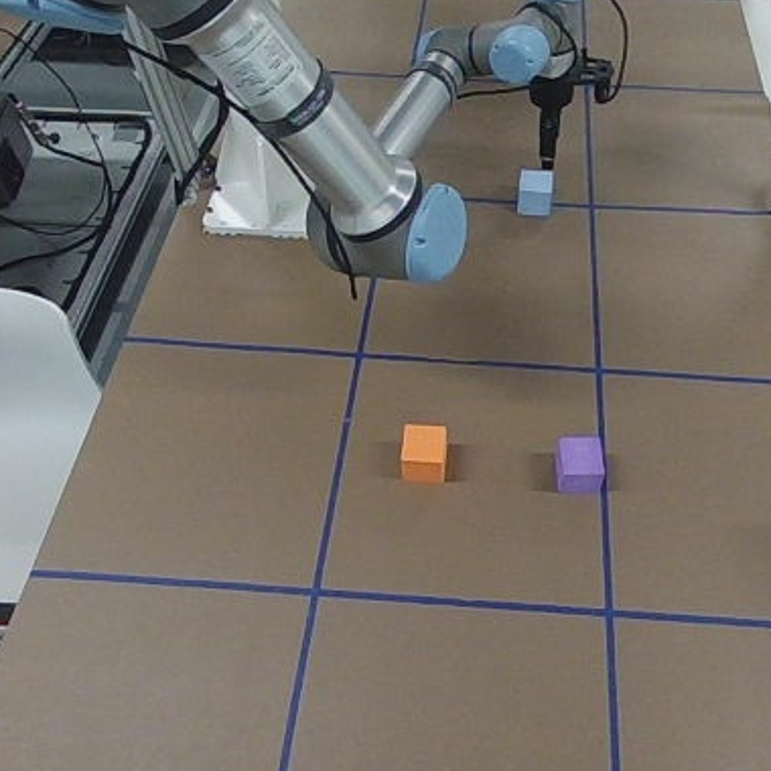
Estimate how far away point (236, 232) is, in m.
1.41
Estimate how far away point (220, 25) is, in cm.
63.4
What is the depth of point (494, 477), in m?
1.12
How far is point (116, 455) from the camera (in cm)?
113.6
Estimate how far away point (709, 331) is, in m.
1.28
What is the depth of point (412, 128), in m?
1.06
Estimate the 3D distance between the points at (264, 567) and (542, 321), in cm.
60.5
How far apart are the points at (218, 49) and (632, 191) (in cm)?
99.4
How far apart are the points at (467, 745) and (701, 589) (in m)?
0.37
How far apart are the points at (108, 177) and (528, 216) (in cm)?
172.8
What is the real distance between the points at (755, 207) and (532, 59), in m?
0.63
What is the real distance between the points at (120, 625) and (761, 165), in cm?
141.7
